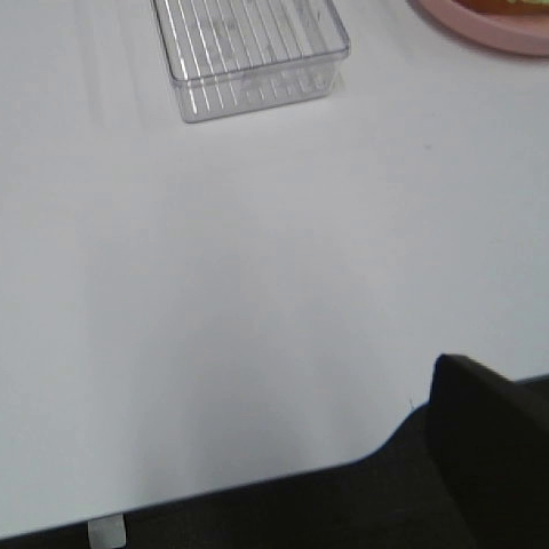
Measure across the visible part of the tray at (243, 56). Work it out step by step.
Real span ≈ 14.3 cm
Edges: (168, 62), (343, 28)
Apparent span = sqrt((343 - 168)^2 + (62 - 28)^2) = 178 px
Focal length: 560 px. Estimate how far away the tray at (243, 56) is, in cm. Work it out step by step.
Distance = focal length * real span / apparent span = 560 * 14.3 / 178 = 45.0 cm
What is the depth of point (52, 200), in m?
0.413
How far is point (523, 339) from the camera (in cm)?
35.3
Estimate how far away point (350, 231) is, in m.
0.393
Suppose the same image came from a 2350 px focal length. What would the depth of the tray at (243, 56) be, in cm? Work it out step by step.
Distance = focal length * real span / apparent span = 2350 * 14.3 / 178 = 188.8 cm
